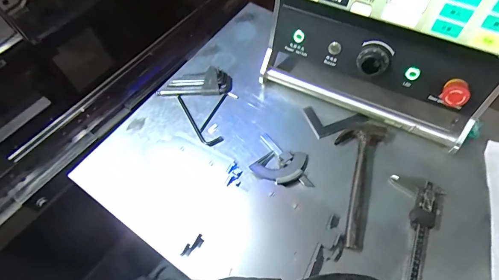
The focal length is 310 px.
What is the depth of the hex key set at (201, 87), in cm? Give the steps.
Edge pixels: (168, 83), (223, 140)
Real span across the view: about 18.4 cm
Apparent span = sqrt((223 - 168)^2 + (140 - 83)^2) = 79 px
Distance from the camera = focal length * real span / apparent span = 310 * 18.4 / 79 = 72.2 cm
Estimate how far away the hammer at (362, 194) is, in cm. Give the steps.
Edge pixels: (370, 124), (344, 247)
Real span across the view: about 24.5 cm
Apparent span = sqrt((370 - 344)^2 + (247 - 124)^2) = 126 px
Distance from the camera = focal length * real span / apparent span = 310 * 24.5 / 126 = 60.3 cm
